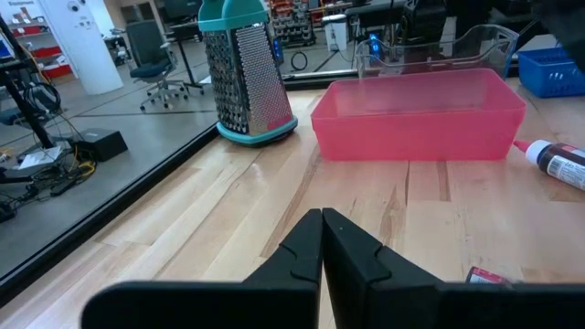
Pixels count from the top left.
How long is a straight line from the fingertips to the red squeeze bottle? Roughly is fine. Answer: 0.32 meters
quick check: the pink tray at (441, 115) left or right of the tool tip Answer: Right
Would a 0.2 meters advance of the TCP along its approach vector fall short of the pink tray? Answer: Yes
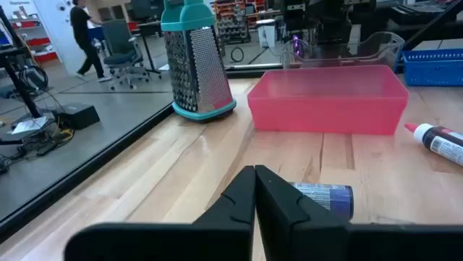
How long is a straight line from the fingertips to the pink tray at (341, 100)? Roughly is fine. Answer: 0.29 meters
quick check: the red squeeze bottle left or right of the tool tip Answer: Right
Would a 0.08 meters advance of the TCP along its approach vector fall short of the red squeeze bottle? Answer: Yes
